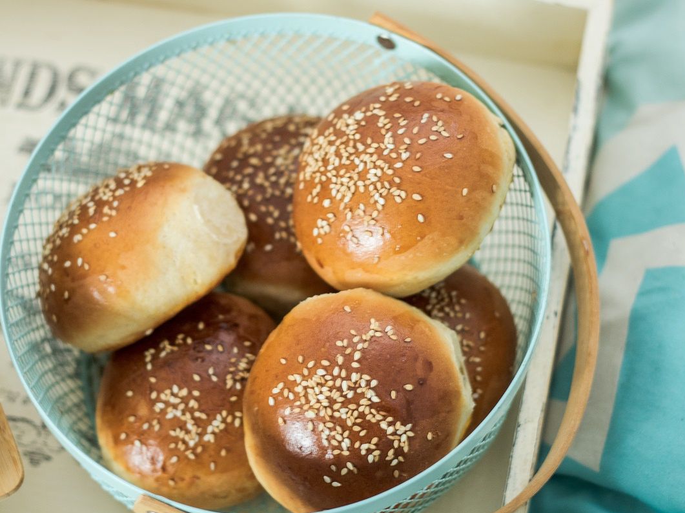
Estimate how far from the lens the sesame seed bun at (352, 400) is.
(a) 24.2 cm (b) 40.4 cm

b

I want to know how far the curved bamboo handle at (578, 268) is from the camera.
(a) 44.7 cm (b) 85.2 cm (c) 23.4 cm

a

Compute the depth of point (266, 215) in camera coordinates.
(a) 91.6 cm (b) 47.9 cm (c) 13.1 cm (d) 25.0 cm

b

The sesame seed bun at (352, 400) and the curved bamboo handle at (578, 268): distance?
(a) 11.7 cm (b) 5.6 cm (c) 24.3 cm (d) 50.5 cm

a

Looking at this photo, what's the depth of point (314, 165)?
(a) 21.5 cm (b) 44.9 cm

b

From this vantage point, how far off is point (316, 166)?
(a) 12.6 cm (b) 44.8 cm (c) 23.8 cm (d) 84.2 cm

b

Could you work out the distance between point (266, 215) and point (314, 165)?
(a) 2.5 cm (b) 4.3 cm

b

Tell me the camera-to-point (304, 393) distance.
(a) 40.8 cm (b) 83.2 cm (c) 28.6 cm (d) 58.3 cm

a

